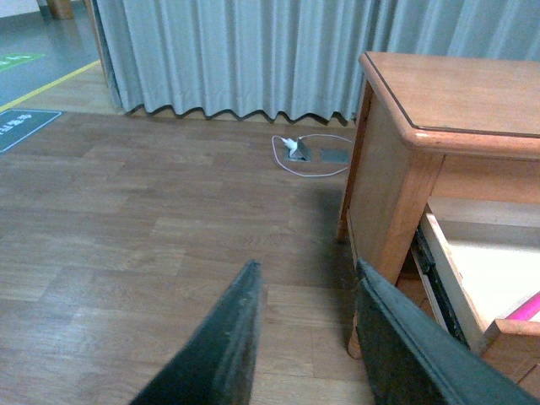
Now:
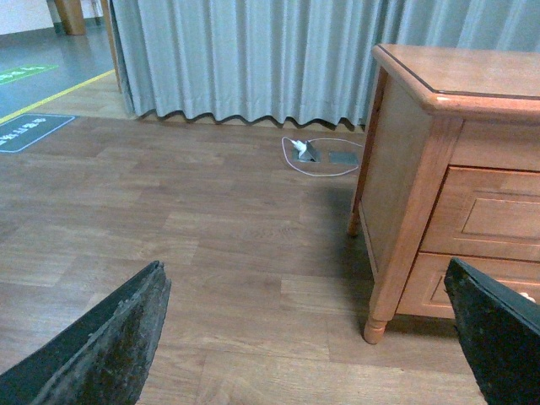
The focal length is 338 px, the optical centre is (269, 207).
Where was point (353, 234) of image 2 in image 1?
[342, 240]
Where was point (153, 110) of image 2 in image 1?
[142, 105]
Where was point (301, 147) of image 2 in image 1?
[292, 145]
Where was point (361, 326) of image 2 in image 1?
[346, 340]
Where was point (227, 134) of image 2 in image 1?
[217, 131]
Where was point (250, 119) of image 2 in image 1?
[241, 114]
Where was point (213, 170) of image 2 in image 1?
[202, 170]
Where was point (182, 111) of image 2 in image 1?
[172, 106]
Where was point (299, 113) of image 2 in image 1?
[291, 108]
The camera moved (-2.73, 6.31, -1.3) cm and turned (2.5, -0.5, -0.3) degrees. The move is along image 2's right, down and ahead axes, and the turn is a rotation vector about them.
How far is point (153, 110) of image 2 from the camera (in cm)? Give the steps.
Match in image 1: (142, 105)
Lens distortion: small
With the camera's turn undone = (142, 105) rotated by (-2.5, 0.5, 0.3) degrees = (147, 121)
Shift in y = 121 − 110 = 11 px
Pixels from centre = 121 − 207 = -86 px
Depth = (focal length × move down − pixels from centre × move ahead) / shift = (338 × 6.31 − (-86) × (-1.3)) / 11 = (2132.78 − 111.8) / 11 = 2020.98 / 11 = 183.7 cm
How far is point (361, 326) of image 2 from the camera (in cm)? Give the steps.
Match in image 1: (346, 340)
Lens distortion: small
With the camera's turn undone = (346, 340) rotated by (-2.5, 0.5, 0.3) degrees = (350, 358)
Shift in y = 358 − 326 = 32 px
Pixels from centre = 358 − 207 = 151 px
Depth = (focal length × move down − pixels from centre × move ahead) / shift = (338 × 6.31 − 151 × (-1.3)) / 32 = (2132.78 − (-196.3)) / 32 = 2329.08 / 32 = 72.8 cm
